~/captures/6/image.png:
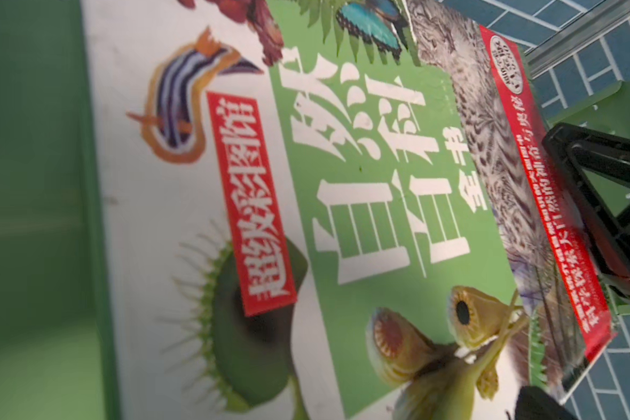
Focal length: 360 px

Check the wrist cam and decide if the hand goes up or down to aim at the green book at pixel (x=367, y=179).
up
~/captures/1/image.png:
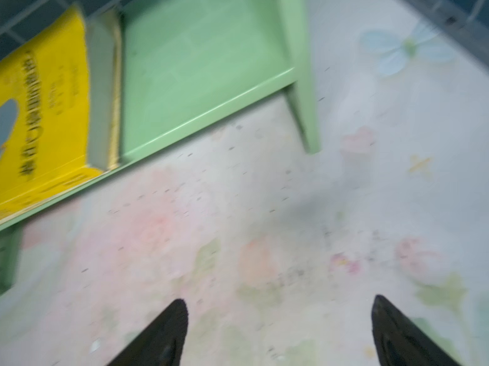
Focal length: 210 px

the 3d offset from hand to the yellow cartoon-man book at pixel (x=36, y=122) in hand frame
left: 18.5 cm / up: 5.7 cm / forward: 10.9 cm
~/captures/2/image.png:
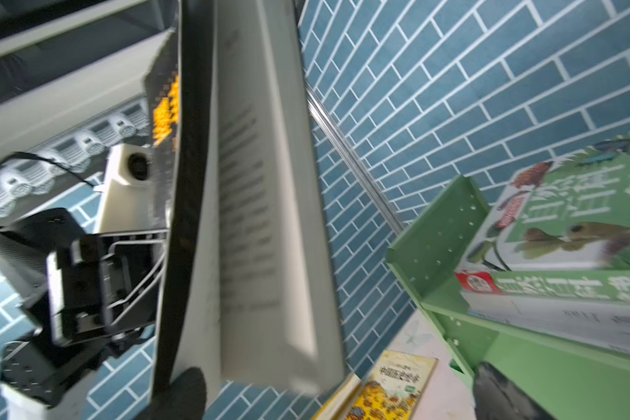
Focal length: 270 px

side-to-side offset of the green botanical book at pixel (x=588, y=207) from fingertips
right: 21.8 cm
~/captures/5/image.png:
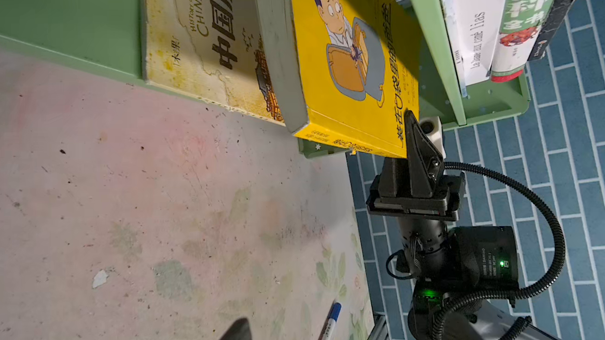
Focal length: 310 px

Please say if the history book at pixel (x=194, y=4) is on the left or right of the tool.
left
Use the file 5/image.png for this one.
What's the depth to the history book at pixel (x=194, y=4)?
around 20.4 cm
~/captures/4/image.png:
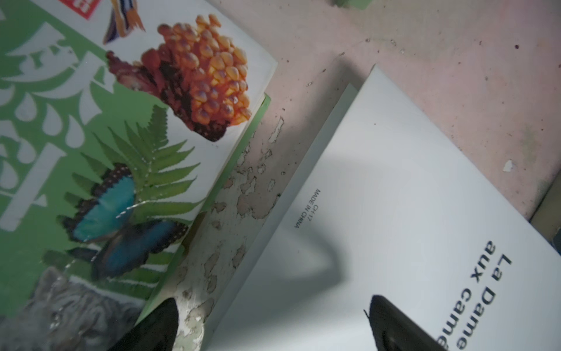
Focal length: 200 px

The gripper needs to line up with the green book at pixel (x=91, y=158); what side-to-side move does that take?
left: 7.3 cm
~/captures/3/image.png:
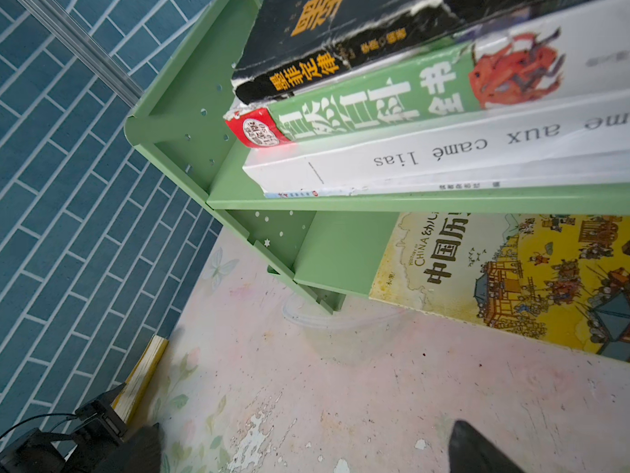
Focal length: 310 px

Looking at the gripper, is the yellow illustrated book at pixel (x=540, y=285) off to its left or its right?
right
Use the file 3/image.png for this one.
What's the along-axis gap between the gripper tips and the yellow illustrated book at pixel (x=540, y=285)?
around 14.2 cm
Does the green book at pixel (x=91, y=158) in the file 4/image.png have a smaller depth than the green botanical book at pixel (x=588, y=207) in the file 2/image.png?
yes
